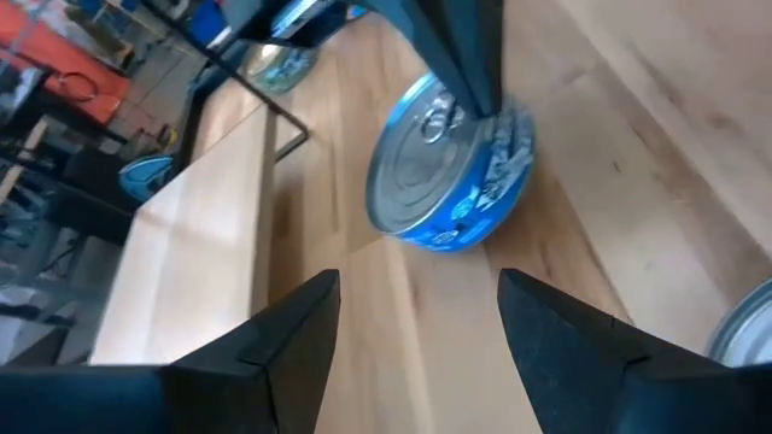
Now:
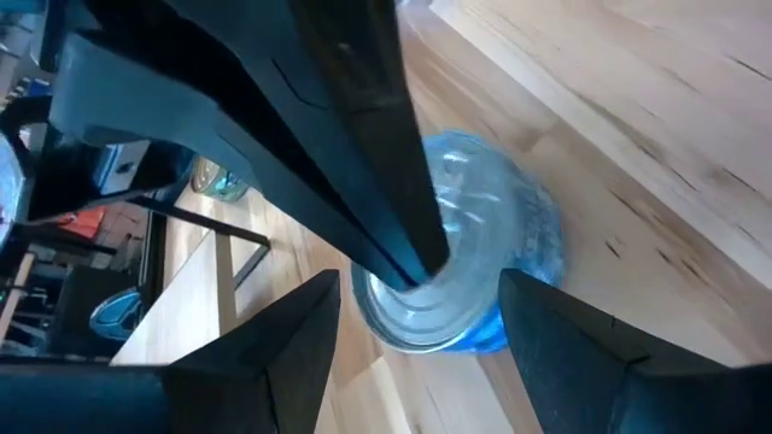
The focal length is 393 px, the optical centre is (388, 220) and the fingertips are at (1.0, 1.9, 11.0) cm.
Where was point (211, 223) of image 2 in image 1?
[265, 98]
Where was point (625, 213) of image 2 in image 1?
[636, 143]
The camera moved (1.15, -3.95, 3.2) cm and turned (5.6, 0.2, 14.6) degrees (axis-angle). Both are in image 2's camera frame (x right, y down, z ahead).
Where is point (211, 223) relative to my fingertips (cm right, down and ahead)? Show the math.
In image 1: (265, 98)
Lens distortion: small
With the camera's turn undone = (265, 98) rotated by (-5.6, -0.2, -14.6) degrees = (245, 173)
Parallax in y = 173 - 223 = -50 px
Pixels from centre = 173 - 220 = -47 px
Depth = (focal length * move down - pixels from centre * move ahead) / parallax = (393 * (-3.95) - (-47) * 3.2) / (-50) = (-1552.35 - (-150.4)) / (-50) = -1401.95 / (-50) = 28.0 cm
Right of the camera = (x - centre x) * depth / focal length = (211 - 388) * 28.0 / 393 = -12.6 cm
Down from the camera = (y - centre y) * depth / focal length = (223 - 220) * 28.0 / 393 = 0.2 cm
Offset = (right, down, depth) - fingertips = (-12.6, 0.2, 28.0) - (1.0, 1.9, 11.0) = (-13.6, -1.7, 17.0) cm
Between the fingers? no
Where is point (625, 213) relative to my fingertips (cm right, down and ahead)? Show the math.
In image 1: (636, 143)
Lens distortion: small
With the camera's turn undone = (636, 143) rotated by (-5.6, -0.2, -14.6) degrees = (607, 124)
Parallax in y = 124 - 213 = -89 px
Pixels from centre = 124 - 220 = -96 px
Depth = (focal length * move down - pixels from centre * move ahead) / parallax = (393 * (-3.95) - (-96) * 3.2) / (-89) = (-1552.35 - (-307.2)) / (-89) = -1245.15 / (-89) = 14.0 cm
Right of the camera = (x - centre x) * depth / focal length = (625 - 388) * 14.0 / 393 = 8.4 cm
Down from the camera = (y - centre y) * depth / focal length = (213 - 220) * 14.0 / 393 = -0.2 cm
Offset = (right, down, depth) - fingertips = (8.4, -0.2, 14.0) - (1.0, 1.9, 11.0) = (7.4, -2.1, 3.0) cm
Between the fingers? no
